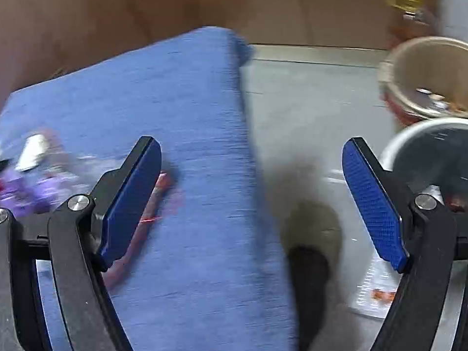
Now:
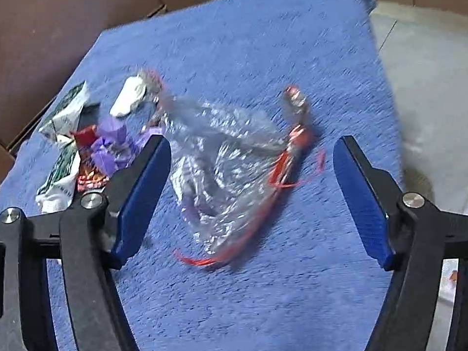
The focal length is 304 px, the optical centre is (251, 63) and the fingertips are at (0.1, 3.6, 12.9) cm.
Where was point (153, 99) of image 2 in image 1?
[53, 154]
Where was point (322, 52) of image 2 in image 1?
[188, 104]
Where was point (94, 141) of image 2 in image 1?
[5, 190]
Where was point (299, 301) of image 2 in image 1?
[165, 318]
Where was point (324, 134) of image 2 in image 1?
[180, 177]
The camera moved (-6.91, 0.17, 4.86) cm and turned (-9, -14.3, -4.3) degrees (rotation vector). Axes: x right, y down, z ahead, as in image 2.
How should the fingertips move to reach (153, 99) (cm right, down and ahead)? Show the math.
Match in image 1: (53, 154)
Lens distortion: too large to triangulate
Depth ≈ 36.3 cm
Right of the camera ≈ -12.2 cm
Down from the camera ≈ 4.6 cm
Offset = (right, down, depth) − fingertips = (-12.2, 4.6, 36.3) − (0.1, 3.6, 12.9) = (-12.3, 1.0, 23.4) cm
Between the fingers? no
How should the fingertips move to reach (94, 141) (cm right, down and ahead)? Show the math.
Match in image 1: (5, 190)
Lens distortion: too large to triangulate
Depth ≈ 28.6 cm
Right of the camera ≈ -16.9 cm
Down from the camera ≈ 8.3 cm
Offset = (right, down, depth) − fingertips = (-16.9, 8.3, 28.6) − (0.1, 3.6, 12.9) = (-17.0, 4.7, 15.7) cm
Between the fingers? no
